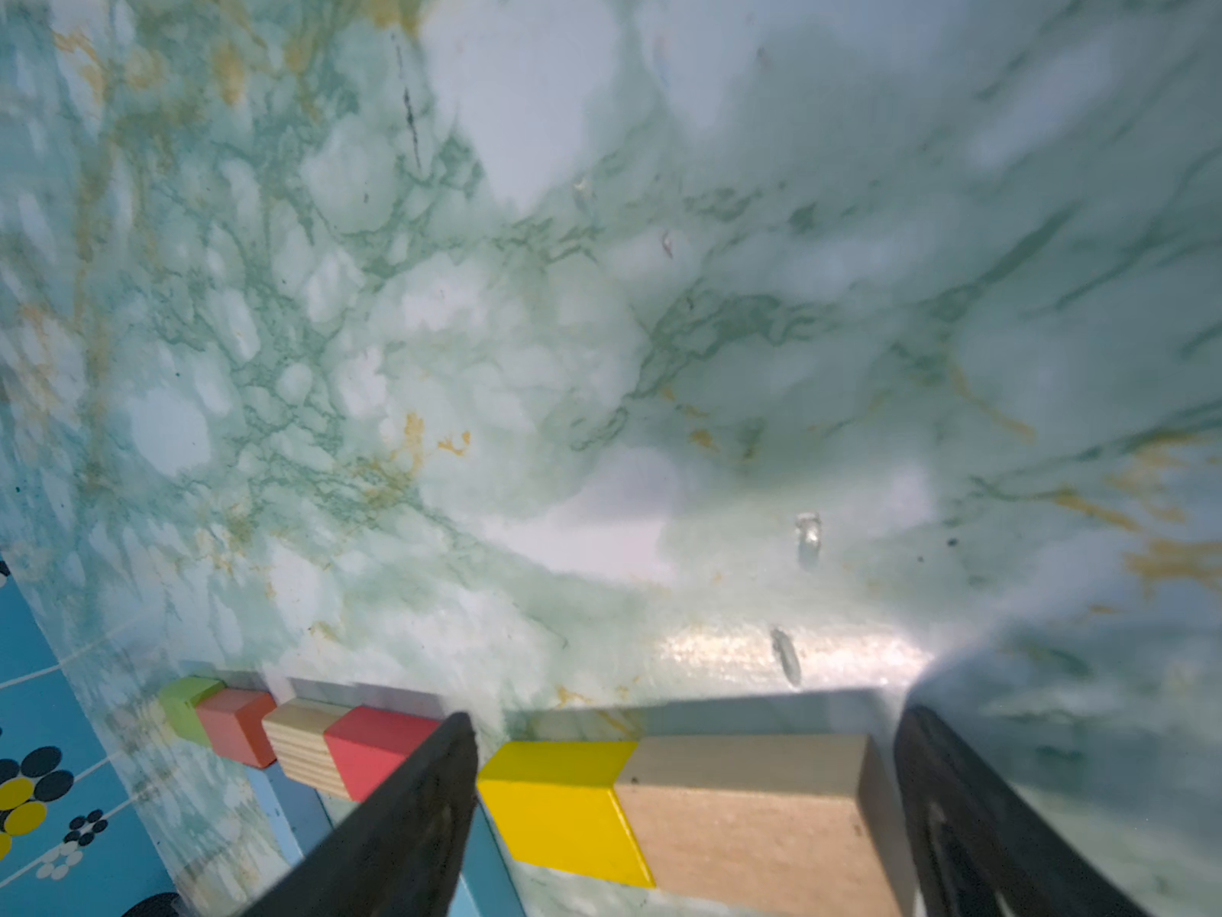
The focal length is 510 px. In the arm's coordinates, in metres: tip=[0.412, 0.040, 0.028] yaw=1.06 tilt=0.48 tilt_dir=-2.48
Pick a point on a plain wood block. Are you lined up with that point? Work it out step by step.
Plain wood block: pixel (754, 824)
Where the gripper would land: (720, 669)
Gap right in the picture ≈ 0.013 m
Gap up in the picture ≈ -0.021 m
Picture right, in the arm's axes = (cos(yaw), sin(yaw)) = (cos(1.06), sin(1.06)) = (0.489, 0.872)
Picture up, in the arm's axes = (-sin(yaw), cos(yaw)) = (-0.872, 0.489)
Move = gap right × picture right + gap up × picture up = 0.013 × (0.489, 0.872) + (-0.021) × (-0.872, 0.489) = (0.025, 0.001) m
Goal = tip + move = (0.412, 0.040) + (0.025, 0.001) = (0.437, 0.041) m
Length of the move = √(0.025² + 0.001²) = 0.025 m
Lined up (within 0.02 m)? 0.025 ≥ 0.02, so no
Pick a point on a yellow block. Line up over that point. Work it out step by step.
Yellow block: pixel (557, 811)
Where the gripper would land: (720, 669)
Gap right in the picture ≈ -0.039 m
Gap up in the picture ≈ -0.046 m
Picture right, in the arm's axes = (cos(yaw), sin(yaw)) = (cos(1.06), sin(1.06)) = (0.489, 0.872)
Picture up, in the arm's axes = (-sin(yaw), cos(yaw)) = (-0.872, 0.489)
Move = gap right × picture right + gap up × picture up = -0.039 × (0.489, 0.872) + (-0.046) × (-0.872, 0.489) = (0.021, -0.057) m
Goal = tip + move = (0.412, 0.040) + (0.021, -0.057) = (0.433, -0.017) m
Length of the move = √(0.021² + (-0.057)²) = 0.061 m
Lined up to begin with (within 0.02 m)? 0.061 ≥ 0.02, so no
